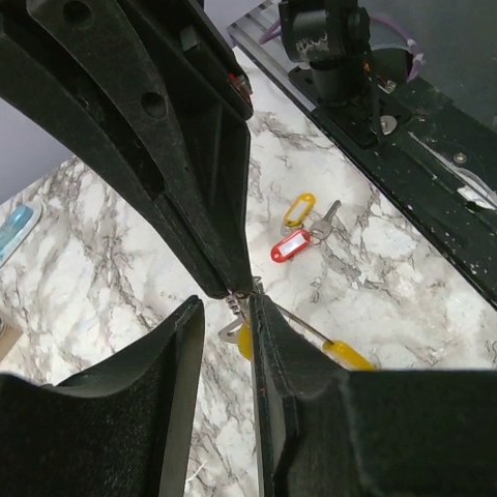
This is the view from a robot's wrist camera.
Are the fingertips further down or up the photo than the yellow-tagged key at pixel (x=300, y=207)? Down
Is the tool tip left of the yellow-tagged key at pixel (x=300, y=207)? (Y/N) Y
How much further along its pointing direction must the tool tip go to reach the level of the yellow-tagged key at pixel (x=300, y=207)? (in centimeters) About 25.9 centimeters
